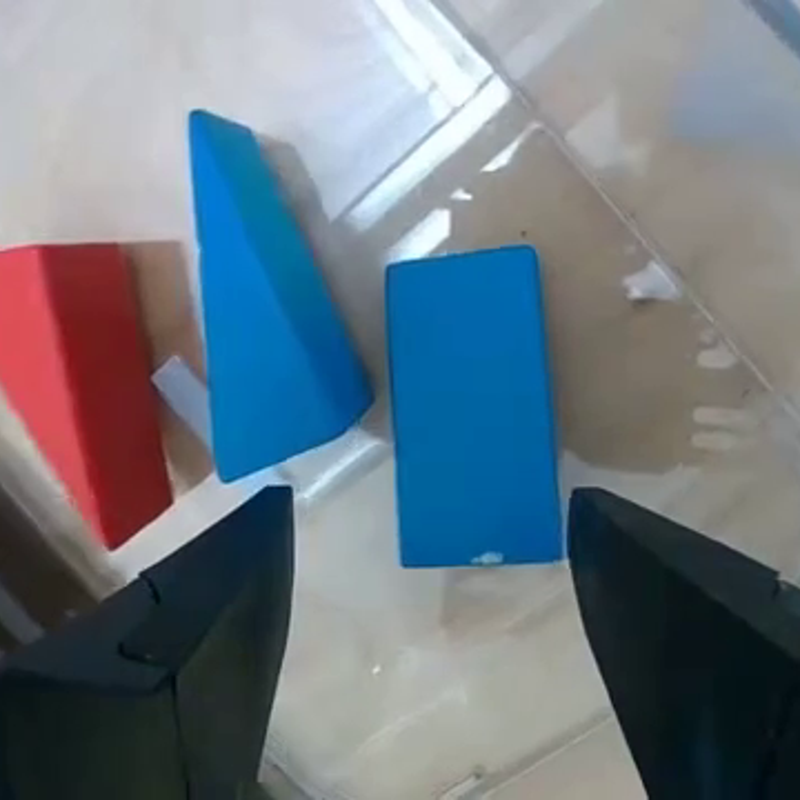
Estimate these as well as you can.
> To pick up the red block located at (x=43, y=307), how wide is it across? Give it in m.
About 0.030 m.
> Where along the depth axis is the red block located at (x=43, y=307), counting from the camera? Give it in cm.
About 13.2 cm.
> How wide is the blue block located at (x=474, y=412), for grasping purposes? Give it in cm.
About 2.9 cm.
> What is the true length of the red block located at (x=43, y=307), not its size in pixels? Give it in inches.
About 2.3 in.
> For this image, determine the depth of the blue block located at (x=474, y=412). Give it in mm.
About 132 mm.
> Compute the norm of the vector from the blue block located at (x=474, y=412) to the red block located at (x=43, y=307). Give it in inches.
About 3.2 in.
